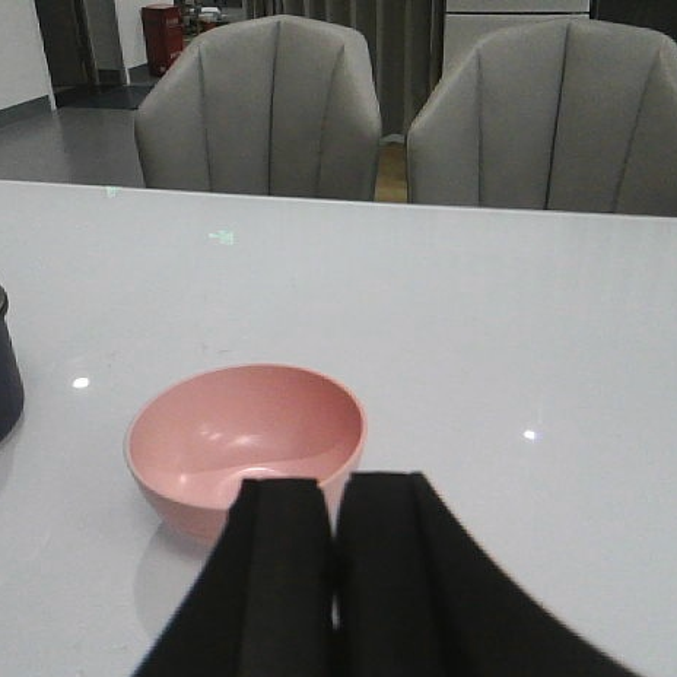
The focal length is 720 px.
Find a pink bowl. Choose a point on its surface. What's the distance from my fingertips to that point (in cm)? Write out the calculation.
Where the fingertips would meet: at (334, 530), depth ≈ 11.7 cm
Pink bowl: at (228, 426), depth ≈ 45.2 cm
Ahead = object depth - fingertip depth = 45.2 - 11.7 = 33.5 cm
Right of the fingertips ≈ -5.8 cm
Down from the fingertips ≈ 2.7 cm
Distance = √(ahead² + right² + down²) = √(33.5² + (-5.8)² + 2.7²) = 34.1 cm
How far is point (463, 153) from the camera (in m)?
1.23
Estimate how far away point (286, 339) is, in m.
0.61
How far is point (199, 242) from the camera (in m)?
0.82
